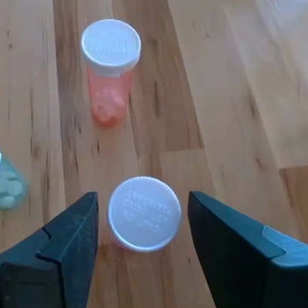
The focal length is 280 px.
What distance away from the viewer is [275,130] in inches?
7.73

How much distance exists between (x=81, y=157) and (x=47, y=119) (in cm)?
3.3

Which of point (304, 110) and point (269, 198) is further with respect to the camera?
point (304, 110)

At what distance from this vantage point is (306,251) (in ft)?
0.219

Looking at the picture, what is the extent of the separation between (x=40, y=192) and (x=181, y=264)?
0.088 m

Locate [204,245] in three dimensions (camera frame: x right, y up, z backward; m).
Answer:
(0.016, -0.030, -0.093)

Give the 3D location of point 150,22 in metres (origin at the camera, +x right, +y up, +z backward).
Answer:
(-0.003, 0.098, -0.211)

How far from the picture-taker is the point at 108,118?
169mm

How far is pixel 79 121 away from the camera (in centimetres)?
17.2

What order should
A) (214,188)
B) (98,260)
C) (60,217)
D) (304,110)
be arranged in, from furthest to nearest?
1. (304,110)
2. (214,188)
3. (98,260)
4. (60,217)

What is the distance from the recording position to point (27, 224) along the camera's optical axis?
14.5 centimetres

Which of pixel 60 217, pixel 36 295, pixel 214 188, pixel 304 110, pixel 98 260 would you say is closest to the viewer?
pixel 36 295

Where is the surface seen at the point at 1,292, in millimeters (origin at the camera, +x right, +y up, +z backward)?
(-19, -18, -33)

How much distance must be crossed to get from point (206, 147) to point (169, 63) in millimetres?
66

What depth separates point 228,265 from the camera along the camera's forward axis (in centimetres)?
7.9

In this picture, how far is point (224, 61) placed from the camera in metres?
0.209

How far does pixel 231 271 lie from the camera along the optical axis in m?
0.077

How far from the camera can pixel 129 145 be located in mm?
173

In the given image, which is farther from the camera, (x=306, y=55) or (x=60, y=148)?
(x=306, y=55)

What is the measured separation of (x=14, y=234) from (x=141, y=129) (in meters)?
0.096

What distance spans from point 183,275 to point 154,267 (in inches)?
0.63

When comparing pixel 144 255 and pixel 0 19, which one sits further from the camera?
pixel 0 19

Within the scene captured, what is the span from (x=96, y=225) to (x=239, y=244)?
45mm
